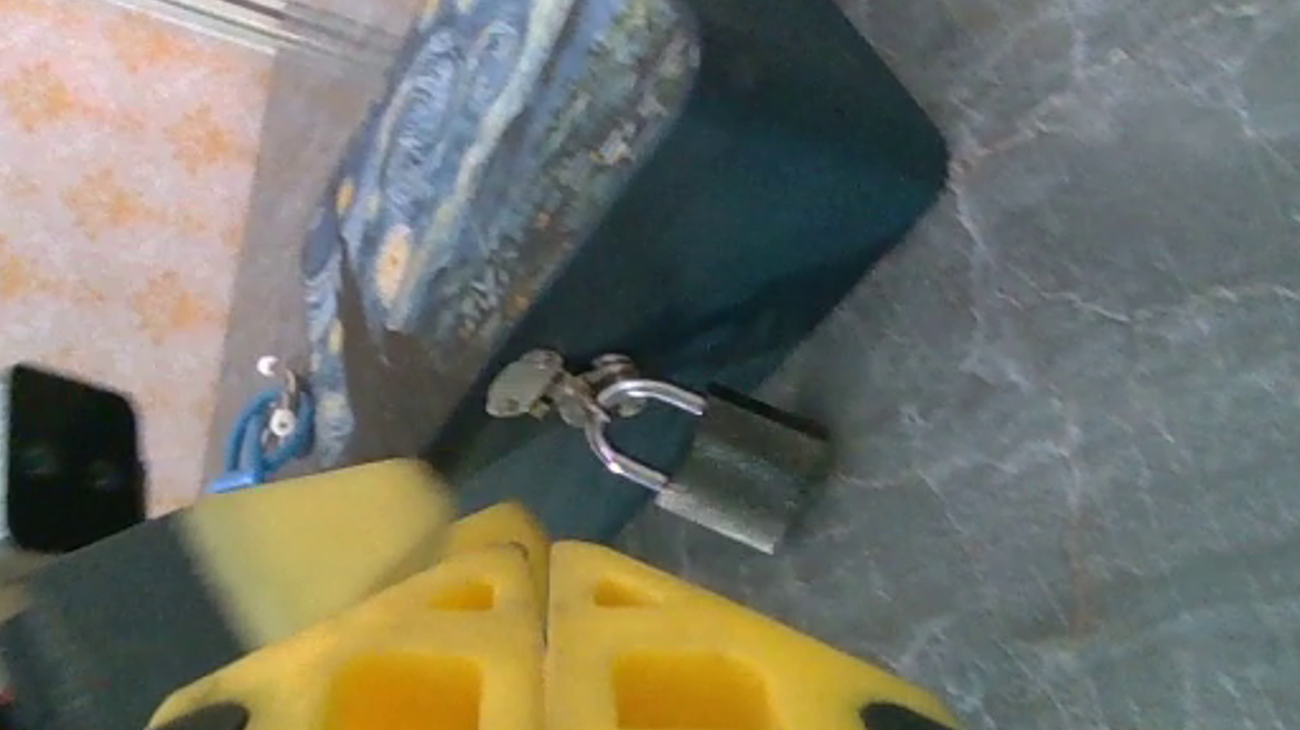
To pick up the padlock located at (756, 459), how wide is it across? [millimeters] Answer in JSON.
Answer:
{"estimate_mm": 31}
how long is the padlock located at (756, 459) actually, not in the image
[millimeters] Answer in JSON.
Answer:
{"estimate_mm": 50}
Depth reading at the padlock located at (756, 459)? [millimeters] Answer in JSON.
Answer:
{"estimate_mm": 218}
